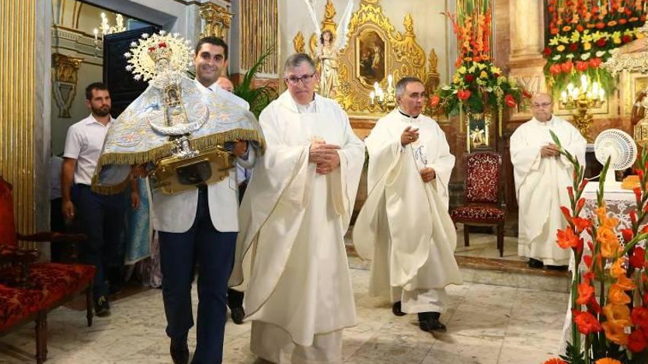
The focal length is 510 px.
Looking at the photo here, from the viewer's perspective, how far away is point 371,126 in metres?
8.72

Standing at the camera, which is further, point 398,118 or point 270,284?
point 398,118

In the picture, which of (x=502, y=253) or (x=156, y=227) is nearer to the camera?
(x=156, y=227)

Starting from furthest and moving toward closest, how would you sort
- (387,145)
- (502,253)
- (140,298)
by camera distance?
(502,253), (140,298), (387,145)

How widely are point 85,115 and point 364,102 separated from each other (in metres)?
5.21

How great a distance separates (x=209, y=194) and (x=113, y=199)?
2.10m

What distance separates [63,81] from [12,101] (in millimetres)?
5295

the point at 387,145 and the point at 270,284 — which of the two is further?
the point at 387,145

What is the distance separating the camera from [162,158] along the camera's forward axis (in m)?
2.39

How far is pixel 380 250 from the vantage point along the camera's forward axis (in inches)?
163

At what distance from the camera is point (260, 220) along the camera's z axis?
2754mm

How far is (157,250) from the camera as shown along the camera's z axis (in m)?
5.10

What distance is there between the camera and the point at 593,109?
7.17 m

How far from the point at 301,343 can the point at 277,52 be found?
5907mm

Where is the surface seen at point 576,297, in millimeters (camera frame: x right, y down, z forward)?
(819, 376, 1654)

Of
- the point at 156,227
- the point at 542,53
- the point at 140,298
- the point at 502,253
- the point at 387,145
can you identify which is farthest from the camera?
the point at 542,53

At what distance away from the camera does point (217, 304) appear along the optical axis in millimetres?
2586

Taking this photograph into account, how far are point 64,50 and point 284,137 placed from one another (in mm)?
8031

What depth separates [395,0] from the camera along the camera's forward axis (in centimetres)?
919

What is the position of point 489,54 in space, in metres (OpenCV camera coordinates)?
(2.65, -2.03, 8.14)

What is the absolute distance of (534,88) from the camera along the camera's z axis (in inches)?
299

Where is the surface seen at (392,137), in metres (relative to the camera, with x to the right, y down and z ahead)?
(0.54, -0.34, 3.97)

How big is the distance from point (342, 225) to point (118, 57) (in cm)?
474
